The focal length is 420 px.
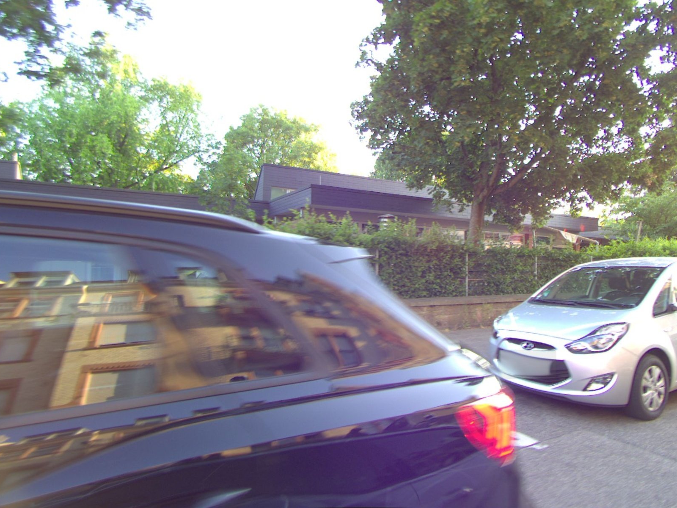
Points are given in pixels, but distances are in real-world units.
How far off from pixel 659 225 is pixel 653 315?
2090 centimetres

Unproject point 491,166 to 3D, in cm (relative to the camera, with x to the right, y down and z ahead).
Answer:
(418, -211, 1013)

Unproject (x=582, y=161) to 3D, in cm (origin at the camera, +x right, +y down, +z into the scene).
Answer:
(746, -257, 1151)

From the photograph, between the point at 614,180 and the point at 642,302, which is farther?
the point at 614,180

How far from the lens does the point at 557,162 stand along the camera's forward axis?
10529mm

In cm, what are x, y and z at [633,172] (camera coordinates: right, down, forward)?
(817, -210, 1038)

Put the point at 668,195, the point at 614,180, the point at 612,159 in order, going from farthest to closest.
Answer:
the point at 668,195 → the point at 614,180 → the point at 612,159

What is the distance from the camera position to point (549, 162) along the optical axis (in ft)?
34.1

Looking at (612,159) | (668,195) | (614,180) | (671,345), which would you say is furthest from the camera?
(668,195)

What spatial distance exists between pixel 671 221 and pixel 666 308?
20.7m

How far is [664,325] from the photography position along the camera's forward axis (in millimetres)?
4036

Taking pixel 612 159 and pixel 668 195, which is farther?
pixel 668 195

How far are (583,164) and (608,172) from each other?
87cm

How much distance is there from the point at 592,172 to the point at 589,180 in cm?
121

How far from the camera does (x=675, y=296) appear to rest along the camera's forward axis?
411cm

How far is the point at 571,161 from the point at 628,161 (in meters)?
3.66

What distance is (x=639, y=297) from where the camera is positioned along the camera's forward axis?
13.4ft

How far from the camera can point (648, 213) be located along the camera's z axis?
20.3 m

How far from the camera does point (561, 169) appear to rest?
33.9 feet

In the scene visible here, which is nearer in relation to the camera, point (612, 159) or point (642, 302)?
point (642, 302)

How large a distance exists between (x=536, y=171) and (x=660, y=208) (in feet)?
49.0

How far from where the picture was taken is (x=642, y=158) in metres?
12.1

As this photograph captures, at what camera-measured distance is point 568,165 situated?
1008 centimetres
